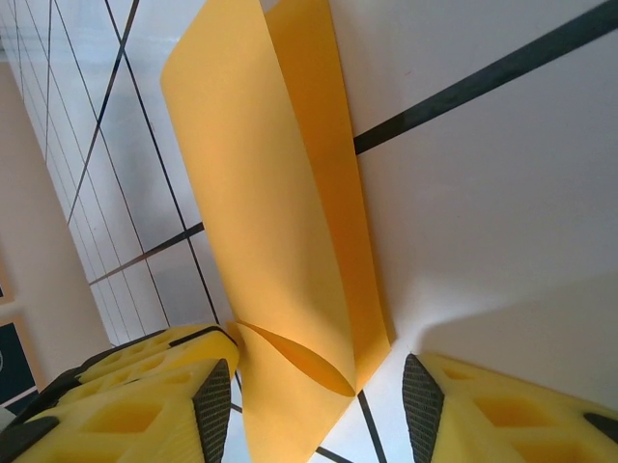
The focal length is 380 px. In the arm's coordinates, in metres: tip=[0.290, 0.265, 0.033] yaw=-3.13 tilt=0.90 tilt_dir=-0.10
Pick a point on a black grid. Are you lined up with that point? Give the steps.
Black grid: at (600, 21)
Where the gripper would land if lowered straight down: (351, 355)
Offset right in the picture ~ 0.037 m
Offset up in the picture ~ 0.074 m
Picture right, in the arm's axes = (cos(yaw), sin(yaw)) = (cos(-3.13), sin(-3.13)) = (-1.000, -0.012)
Picture up, in the arm's axes = (-sin(yaw), cos(yaw)) = (0.012, -1.000)
Move = offset right * picture right + offset up * picture up = 0.037 * (-1.000, -0.012) + 0.074 * (0.012, -1.000) = (-0.036, -0.074) m
Goal = tip + move = (0.290, 0.265) + (-0.036, -0.074) = (0.254, 0.191) m
Distance to move = sqrt((-0.036)**2 + (-0.074)**2) = 0.082 m
Lined up (within 0.02 m)? 0.082 >= 0.02, so no
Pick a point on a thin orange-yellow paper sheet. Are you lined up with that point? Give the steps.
Thin orange-yellow paper sheet: at (252, 82)
Where the gripper would land if lowered straight down: (351, 355)
Offset right in the picture ~ -0.034 m
Offset up in the picture ~ 0.067 m
Picture right, in the arm's axes = (cos(yaw), sin(yaw)) = (cos(-3.13), sin(-3.13)) = (-1.000, -0.012)
Picture up, in the arm's axes = (-sin(yaw), cos(yaw)) = (0.012, -1.000)
Move = offset right * picture right + offset up * picture up = -0.034 * (-1.000, -0.012) + 0.067 * (0.012, -1.000) = (0.035, -0.067) m
Goal = tip + move = (0.290, 0.265) + (0.035, -0.067) = (0.325, 0.198) m
Distance to move = sqrt(0.035**2 + (-0.067)**2) = 0.076 m
Lined up (within 0.02 m)? 0.076 >= 0.02, so no
